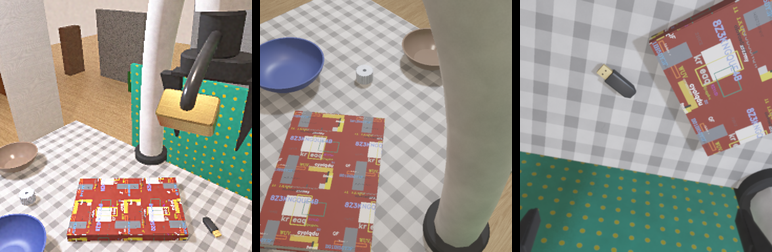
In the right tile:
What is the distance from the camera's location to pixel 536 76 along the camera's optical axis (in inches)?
13.60

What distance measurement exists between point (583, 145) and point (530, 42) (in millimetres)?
136

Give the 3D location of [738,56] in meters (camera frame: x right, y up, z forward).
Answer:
(0.091, 0.068, 0.311)

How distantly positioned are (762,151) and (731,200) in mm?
521

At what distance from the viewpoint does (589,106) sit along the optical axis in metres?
0.366

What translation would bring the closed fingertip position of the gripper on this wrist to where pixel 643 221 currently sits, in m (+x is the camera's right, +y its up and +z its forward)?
(-0.003, -0.190, 0.625)

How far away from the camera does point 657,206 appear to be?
0.806m

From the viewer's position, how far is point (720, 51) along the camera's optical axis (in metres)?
0.309

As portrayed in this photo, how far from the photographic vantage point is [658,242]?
719 mm

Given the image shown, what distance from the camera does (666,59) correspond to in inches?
12.34

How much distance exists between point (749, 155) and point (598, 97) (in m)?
0.204

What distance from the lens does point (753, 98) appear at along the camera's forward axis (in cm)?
33.7

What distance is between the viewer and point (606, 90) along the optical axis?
354 mm

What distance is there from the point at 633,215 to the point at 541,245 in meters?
0.217

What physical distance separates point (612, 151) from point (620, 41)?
142mm

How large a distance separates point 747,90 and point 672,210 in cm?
53.8

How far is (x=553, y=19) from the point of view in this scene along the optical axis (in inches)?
12.25

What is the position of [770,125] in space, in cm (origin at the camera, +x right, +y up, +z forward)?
(14.0, 0.1, 35.6)

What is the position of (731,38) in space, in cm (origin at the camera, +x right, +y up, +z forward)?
(8.1, 8.3, 30.1)
